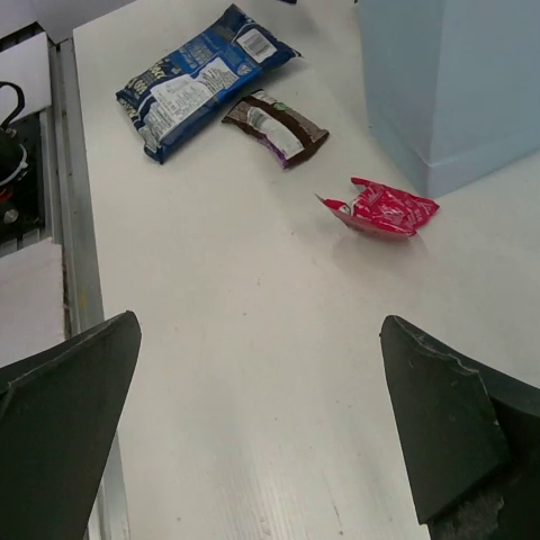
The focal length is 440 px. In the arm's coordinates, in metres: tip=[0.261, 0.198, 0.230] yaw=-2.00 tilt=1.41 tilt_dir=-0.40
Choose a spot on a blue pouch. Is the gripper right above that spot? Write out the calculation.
Blue pouch: pixel (199, 79)
Going straight down, the gripper lands at: (329, 434)
Error right in the image ≈ -0.122 m
Error up in the image ≈ 0.382 m
Image right, in the arm's axes = (cos(yaw), sin(yaw)) = (cos(-2.00), sin(-2.00)) = (-0.416, -0.909)
Image up, in the arm's axes = (-sin(yaw), cos(yaw)) = (0.909, -0.416)
Move = error right * image right + error up * image up = -0.122 * (-0.416, -0.909) + 0.382 * (0.909, -0.416) = (0.398, -0.048) m
Target = tip + move = (0.261, 0.198) + (0.398, -0.048) = (0.659, 0.150) m
Length of the move = sqrt(0.398^2 + (-0.048)^2) = 0.401 m
Lined up (within 0.02 m)? 0.401 >= 0.02, so no
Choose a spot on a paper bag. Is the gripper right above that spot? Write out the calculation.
Paper bag: pixel (492, 79)
Going straight down, the gripper lands at: (329, 434)
Error right in the image ≈ 0.135 m
Error up in the image ≈ 0.202 m
Image right, in the arm's axes = (cos(yaw), sin(yaw)) = (cos(-2.00), sin(-2.00)) = (-0.416, -0.909)
Image up, in the arm's axes = (-sin(yaw), cos(yaw)) = (0.909, -0.416)
Move = error right * image right + error up * image up = 0.135 * (-0.416, -0.909) + 0.202 * (0.909, -0.416) = (0.127, -0.207) m
Target = tip + move = (0.261, 0.198) + (0.127, -0.207) = (0.388, -0.009) m
Length of the move = sqrt(0.127^2 + (-0.207)^2) = 0.243 m
Lined up (within 0.02 m)? 0.243 >= 0.02, so no
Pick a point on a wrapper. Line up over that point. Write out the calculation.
Wrapper: pixel (381, 207)
Going straight down, the gripper lands at: (329, 434)
Error right in the image ≈ 0.058 m
Error up in the image ≈ 0.175 m
Image right, in the arm's axes = (cos(yaw), sin(yaw)) = (cos(-2.00), sin(-2.00)) = (-0.416, -0.909)
Image up, in the arm's axes = (-sin(yaw), cos(yaw)) = (0.909, -0.416)
Move = error right * image right + error up * image up = 0.058 * (-0.416, -0.909) + 0.175 * (0.909, -0.416) = (0.135, -0.126) m
Target = tip + move = (0.261, 0.198) + (0.135, -0.126) = (0.396, 0.072) m
Length of the move = sqrt(0.135^2 + (-0.126)^2) = 0.185 m
Already lined up (within 0.02 m)? 0.185 >= 0.02, so no
